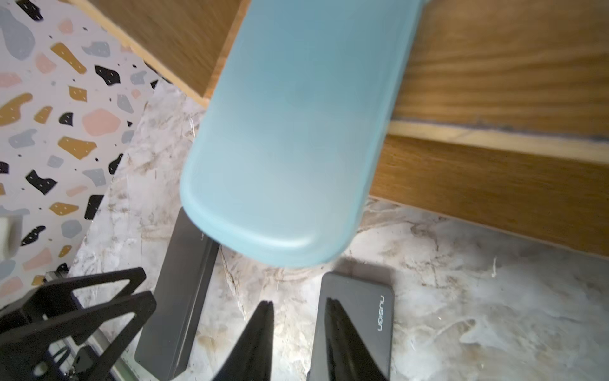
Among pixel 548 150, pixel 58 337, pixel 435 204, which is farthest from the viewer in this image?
pixel 435 204

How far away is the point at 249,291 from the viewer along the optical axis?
0.269 metres

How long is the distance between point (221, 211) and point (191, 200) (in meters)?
0.016

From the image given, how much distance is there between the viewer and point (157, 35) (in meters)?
0.098

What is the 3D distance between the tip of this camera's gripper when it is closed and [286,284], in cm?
16.8

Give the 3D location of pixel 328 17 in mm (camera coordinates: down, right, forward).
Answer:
(-62, 11, 82)

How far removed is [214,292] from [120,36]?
0.905 ft

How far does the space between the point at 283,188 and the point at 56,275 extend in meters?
0.652

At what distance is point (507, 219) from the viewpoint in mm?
176

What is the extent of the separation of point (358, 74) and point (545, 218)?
0.677 ft

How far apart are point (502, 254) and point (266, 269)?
0.785 feet

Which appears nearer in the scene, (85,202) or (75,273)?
(75,273)

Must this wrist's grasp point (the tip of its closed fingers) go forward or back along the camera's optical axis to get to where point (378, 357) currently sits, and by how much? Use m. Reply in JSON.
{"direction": "forward", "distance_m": 0.085}

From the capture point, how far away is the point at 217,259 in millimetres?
298

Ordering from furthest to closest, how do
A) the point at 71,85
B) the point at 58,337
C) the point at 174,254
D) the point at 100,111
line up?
the point at 100,111
the point at 71,85
the point at 174,254
the point at 58,337

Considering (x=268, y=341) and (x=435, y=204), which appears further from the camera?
(x=435, y=204)

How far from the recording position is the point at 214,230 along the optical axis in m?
0.076

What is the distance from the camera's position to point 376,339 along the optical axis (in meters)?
0.184

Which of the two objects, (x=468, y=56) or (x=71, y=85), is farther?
(x=71, y=85)

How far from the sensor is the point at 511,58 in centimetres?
7.1

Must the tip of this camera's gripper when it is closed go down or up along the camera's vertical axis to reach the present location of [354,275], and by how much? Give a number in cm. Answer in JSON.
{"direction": "down", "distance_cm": 3.5}

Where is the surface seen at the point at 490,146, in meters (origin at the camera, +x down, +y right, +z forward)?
(-0.014, 0.064, 0.072)

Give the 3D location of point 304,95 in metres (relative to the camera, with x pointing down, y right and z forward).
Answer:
(-0.032, 0.001, 0.077)

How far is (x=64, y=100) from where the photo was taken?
1.326 ft

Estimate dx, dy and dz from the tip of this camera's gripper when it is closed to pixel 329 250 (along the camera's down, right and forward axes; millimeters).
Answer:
(-35, 8, -35)

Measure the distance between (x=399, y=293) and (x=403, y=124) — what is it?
0.606 feet

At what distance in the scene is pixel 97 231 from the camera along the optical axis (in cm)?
41.8
